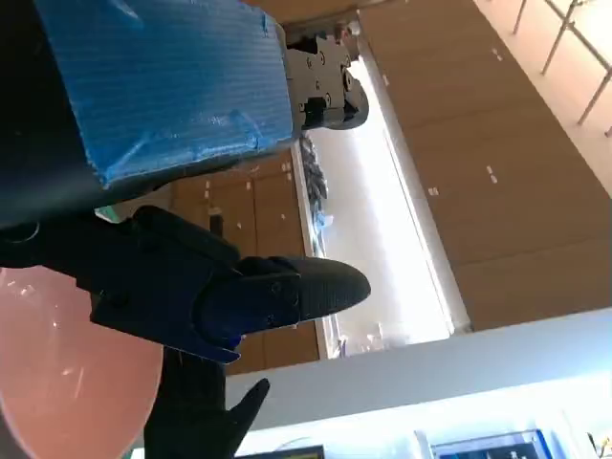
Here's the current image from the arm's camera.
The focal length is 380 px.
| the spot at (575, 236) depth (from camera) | 175cm |
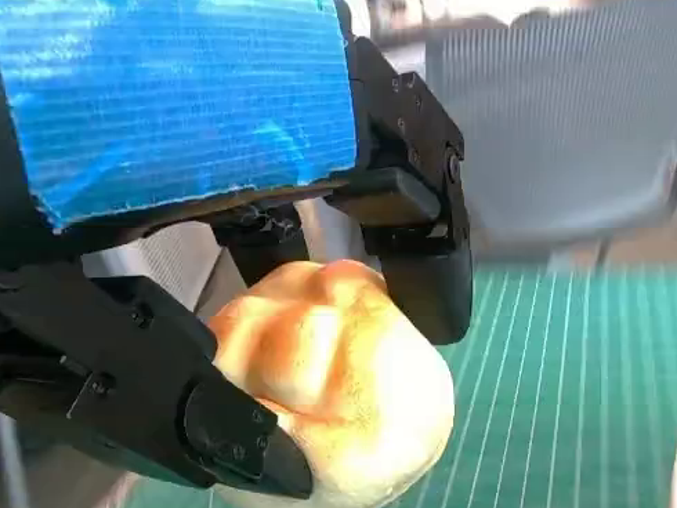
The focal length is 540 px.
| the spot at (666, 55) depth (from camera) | 77cm |
